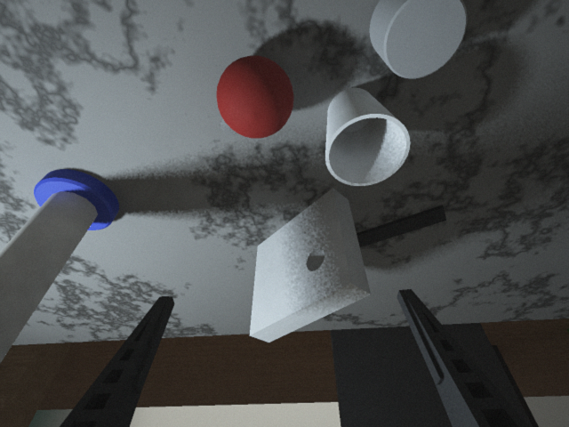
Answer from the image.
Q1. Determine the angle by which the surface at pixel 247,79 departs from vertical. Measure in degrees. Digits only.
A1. 42

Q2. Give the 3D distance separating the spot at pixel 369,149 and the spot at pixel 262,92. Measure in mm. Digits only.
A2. 120

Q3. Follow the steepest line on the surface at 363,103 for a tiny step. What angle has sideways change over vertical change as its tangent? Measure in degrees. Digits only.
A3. 8

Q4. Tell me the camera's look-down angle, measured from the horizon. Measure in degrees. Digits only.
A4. 46

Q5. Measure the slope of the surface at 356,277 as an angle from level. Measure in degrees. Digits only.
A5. 90

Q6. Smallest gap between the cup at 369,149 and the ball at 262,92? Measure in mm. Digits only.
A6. 35

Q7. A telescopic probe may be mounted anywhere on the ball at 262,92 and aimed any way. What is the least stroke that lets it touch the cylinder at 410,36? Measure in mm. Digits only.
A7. 73

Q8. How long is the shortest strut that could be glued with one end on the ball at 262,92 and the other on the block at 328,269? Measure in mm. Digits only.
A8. 119

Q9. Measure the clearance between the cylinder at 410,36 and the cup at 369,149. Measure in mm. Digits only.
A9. 24

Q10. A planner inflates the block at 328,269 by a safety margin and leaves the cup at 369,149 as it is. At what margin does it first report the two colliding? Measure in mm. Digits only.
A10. 66

